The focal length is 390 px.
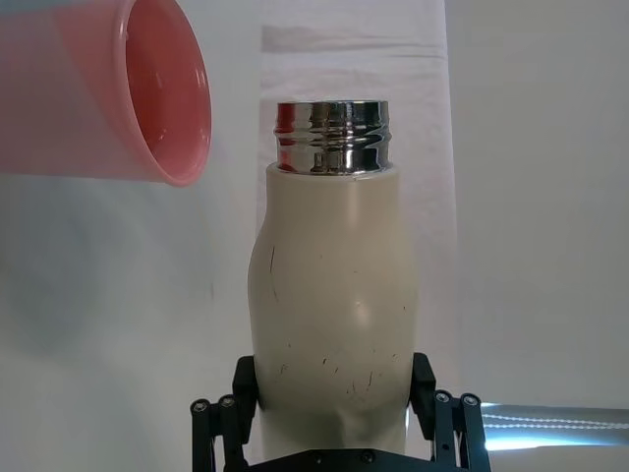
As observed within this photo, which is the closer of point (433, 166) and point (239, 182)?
point (239, 182)

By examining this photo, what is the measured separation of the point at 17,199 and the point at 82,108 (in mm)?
82

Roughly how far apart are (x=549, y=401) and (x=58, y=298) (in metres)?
0.853

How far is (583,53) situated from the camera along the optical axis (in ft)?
2.335

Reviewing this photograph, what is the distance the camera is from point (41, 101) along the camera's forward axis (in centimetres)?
11.5

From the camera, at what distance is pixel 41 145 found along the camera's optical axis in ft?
0.410

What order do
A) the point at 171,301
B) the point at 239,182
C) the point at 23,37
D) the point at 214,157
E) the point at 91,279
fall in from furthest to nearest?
the point at 239,182, the point at 214,157, the point at 171,301, the point at 91,279, the point at 23,37

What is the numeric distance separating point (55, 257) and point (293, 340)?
5.16 inches

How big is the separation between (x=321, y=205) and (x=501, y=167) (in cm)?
72.9

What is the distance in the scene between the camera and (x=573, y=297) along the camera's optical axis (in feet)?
2.454

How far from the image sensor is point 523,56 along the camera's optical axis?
0.722m

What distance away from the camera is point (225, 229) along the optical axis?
1.435 feet

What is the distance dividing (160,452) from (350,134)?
278 millimetres

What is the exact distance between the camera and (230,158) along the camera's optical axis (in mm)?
458

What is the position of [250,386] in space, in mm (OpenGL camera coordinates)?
(-27, -58, -154)

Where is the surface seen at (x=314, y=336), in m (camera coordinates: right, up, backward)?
(-0.001, -0.033, -0.134)

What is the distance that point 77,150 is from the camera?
0.125 m

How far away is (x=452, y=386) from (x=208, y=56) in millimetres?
531

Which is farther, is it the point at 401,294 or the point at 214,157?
the point at 214,157

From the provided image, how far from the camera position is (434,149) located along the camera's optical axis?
2.031ft

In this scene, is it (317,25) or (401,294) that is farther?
(317,25)

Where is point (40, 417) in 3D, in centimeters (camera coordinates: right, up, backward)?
(-12.7, -8.0, -17.6)

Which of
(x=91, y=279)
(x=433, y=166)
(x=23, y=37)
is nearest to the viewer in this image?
(x=23, y=37)
